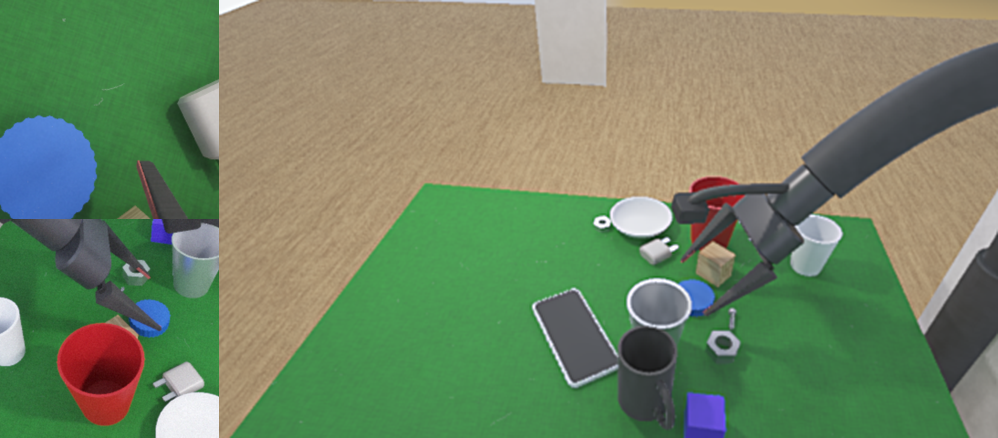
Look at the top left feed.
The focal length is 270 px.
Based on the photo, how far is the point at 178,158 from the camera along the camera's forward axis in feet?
0.603

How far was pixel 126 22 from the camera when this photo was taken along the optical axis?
18.0 cm

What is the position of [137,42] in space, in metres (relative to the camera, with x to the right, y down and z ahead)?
(0.018, -0.044, 0.181)

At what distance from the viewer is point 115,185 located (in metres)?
0.173

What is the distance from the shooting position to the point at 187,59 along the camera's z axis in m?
0.189

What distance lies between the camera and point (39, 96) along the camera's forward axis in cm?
16.4

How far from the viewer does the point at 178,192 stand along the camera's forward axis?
18.3 cm

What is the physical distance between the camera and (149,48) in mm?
183

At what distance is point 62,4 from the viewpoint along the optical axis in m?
0.170

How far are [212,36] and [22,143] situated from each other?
14.1 cm

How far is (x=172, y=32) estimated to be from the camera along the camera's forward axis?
0.615 ft

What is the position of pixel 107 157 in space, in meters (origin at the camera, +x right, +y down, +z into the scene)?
(-0.001, 0.029, 0.173)

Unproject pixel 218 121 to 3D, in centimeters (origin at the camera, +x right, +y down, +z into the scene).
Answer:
(6.1, 0.6, 17.1)
